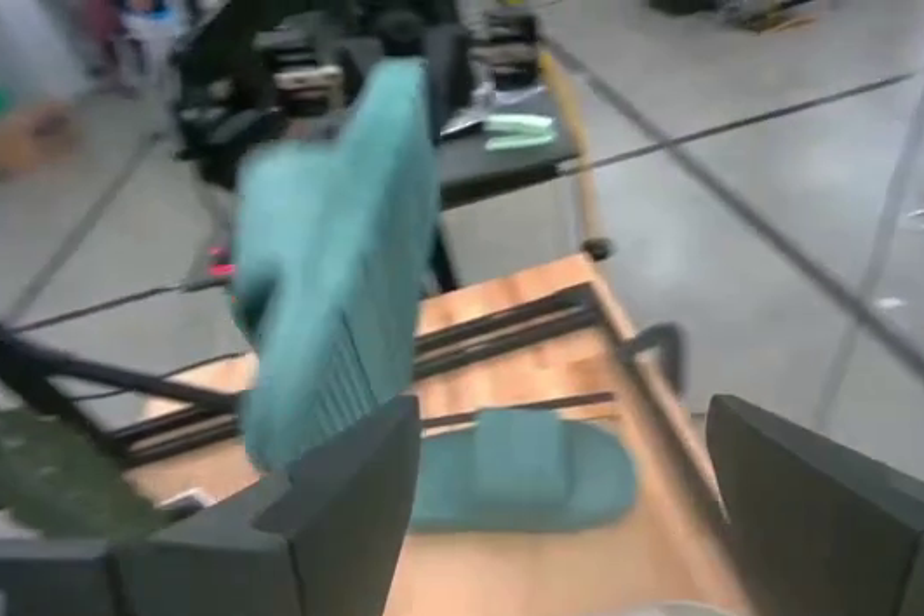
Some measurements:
Image-frame vertical shift to point the fingers at the inner teal slide at x=529, y=472 = Down
the inner teal slide at x=529, y=472 ahead of fingertips along the approach axis = 0.285 metres
